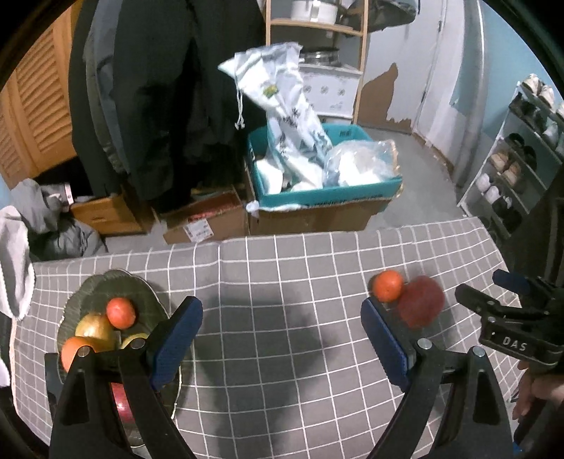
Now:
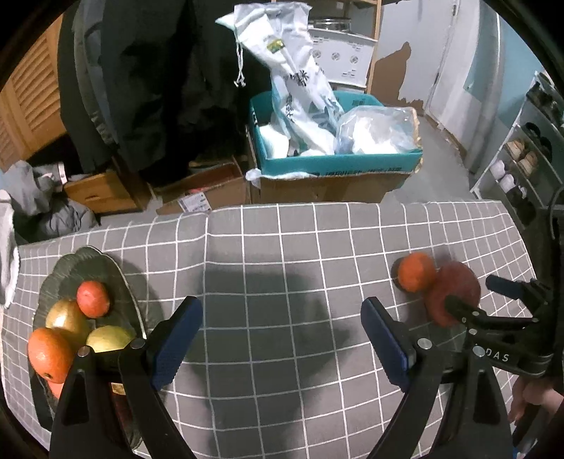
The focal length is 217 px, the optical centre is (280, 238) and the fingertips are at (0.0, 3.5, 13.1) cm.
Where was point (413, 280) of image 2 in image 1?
[387, 293]
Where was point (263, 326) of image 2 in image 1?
[266, 331]
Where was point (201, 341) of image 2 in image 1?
[218, 345]
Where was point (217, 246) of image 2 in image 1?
[228, 270]
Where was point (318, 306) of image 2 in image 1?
[308, 315]
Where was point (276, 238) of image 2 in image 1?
[274, 263]
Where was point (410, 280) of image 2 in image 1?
[384, 293]
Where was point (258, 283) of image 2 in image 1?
[261, 298]
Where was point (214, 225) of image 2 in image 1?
[225, 253]
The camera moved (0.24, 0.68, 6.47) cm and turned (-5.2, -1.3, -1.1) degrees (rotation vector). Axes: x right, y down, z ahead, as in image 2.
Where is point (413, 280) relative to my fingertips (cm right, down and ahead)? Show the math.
In image 1: (387, 293)
Lens distortion: too large to triangulate
Depth ≈ 19.7 cm
Right of the camera ≈ 14.2 cm
Down from the camera ≈ 4.5 cm
From the fingertips = (right, down, depth) - fingertips = (14.2, 4.5, 19.7) - (0.0, 3.5, 13.1) = (14.2, 1.0, 6.6) cm
If I closed now, would that point be between the fingertips? no
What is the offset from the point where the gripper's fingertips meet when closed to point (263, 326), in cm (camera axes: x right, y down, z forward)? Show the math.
In image 1: (266, 331)
Lens distortion: too large to triangulate
Depth ≈ 19.0 cm
Right of the camera ≈ -1.6 cm
Down from the camera ≈ 8.2 cm
From the fingertips = (right, down, depth) - fingertips = (-1.6, 8.2, 19.0) - (0.0, 3.5, 13.1) = (-1.6, 4.7, 5.9) cm
If I closed now, would that point be between the fingertips? no
